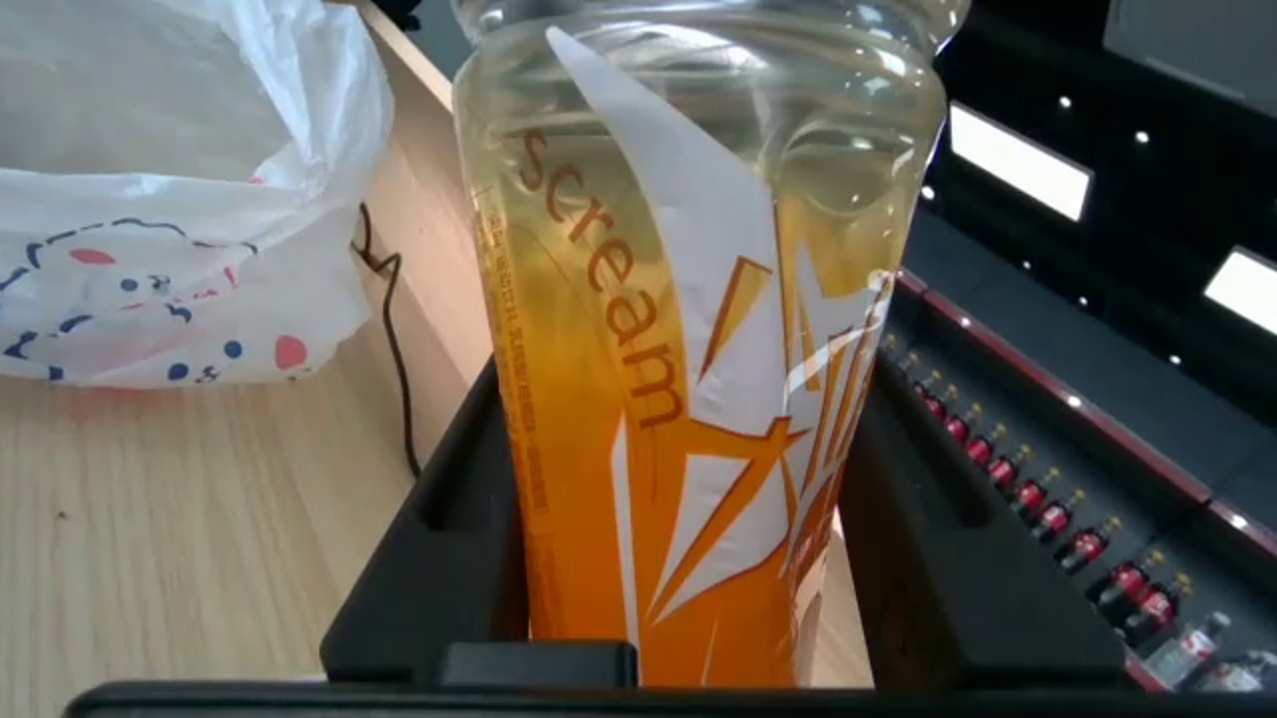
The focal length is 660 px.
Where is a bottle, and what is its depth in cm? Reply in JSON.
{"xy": [1186, 651], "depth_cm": 133.8}
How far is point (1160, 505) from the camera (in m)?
1.46
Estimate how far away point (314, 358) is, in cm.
31.0
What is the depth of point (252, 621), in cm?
18.9
